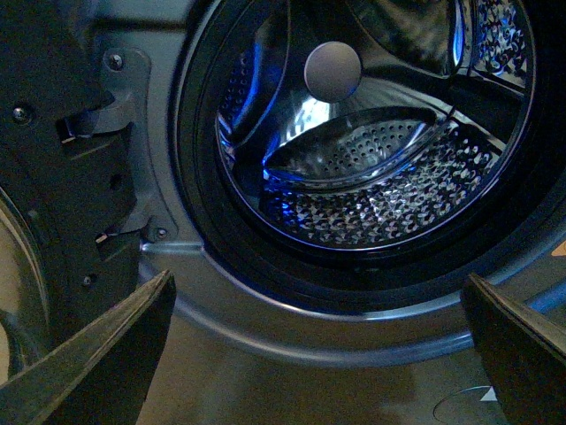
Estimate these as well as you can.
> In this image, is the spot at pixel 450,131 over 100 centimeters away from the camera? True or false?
false
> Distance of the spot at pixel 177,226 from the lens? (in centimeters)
About 32.1 centimeters.
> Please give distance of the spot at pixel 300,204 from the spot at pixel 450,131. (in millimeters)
Close to 319 millimeters.
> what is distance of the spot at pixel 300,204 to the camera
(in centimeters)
Around 67.5 centimeters.
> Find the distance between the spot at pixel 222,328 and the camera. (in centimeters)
Around 38.1 centimeters.
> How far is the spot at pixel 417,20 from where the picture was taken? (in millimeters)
Depth: 623 millimeters.
